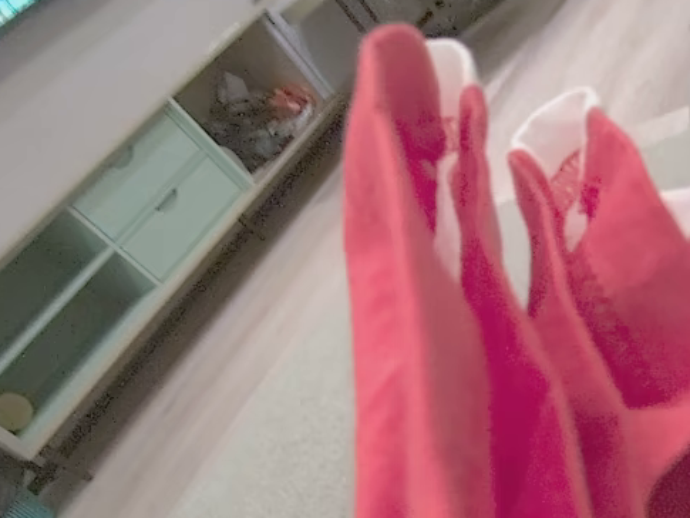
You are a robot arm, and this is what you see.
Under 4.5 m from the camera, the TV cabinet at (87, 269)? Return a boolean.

True

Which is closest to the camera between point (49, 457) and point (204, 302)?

point (49, 457)

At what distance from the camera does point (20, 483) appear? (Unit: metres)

1.89

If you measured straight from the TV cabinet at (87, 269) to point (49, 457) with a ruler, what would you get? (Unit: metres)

0.50

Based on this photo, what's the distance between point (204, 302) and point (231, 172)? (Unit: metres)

0.42

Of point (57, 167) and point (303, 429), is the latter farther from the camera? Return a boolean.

False

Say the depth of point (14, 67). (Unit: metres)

2.44

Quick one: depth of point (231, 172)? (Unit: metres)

2.35

